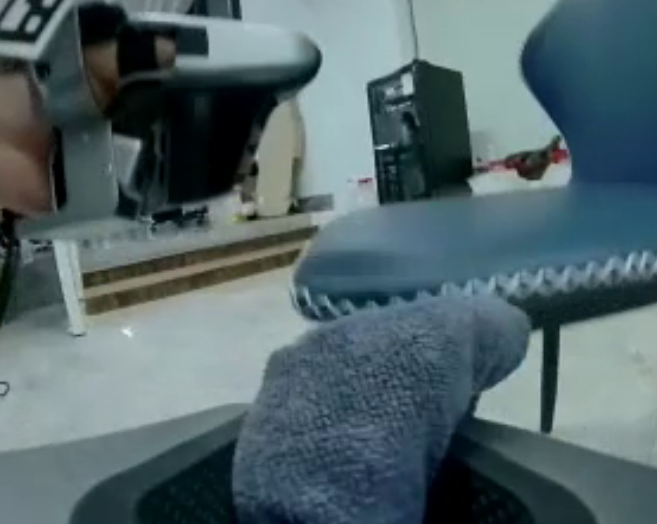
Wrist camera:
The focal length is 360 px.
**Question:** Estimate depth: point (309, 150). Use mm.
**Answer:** From the lens, point (309, 150) is about 3363mm away.

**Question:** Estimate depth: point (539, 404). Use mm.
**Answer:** From the lens, point (539, 404) is about 608mm away.

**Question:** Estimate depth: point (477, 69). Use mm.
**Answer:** From the lens, point (477, 69) is about 2037mm away.

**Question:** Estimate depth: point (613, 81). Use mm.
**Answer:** From the lens, point (613, 81) is about 326mm away.

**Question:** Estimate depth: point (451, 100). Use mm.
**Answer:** From the lens, point (451, 100) is about 1732mm away.

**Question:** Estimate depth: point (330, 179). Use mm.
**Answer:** From the lens, point (330, 179) is about 3208mm away.

